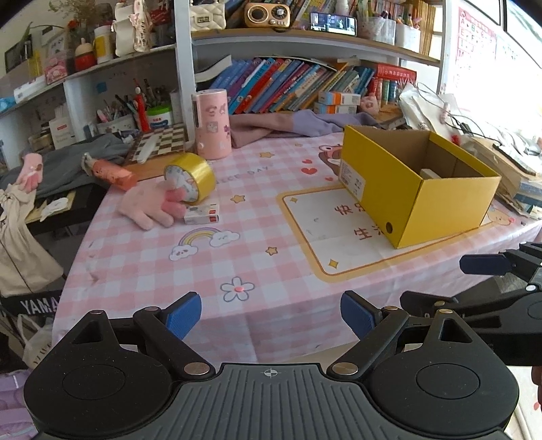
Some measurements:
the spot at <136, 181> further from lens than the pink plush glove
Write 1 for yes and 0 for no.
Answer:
1
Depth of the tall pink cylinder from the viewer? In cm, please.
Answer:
51.8 cm
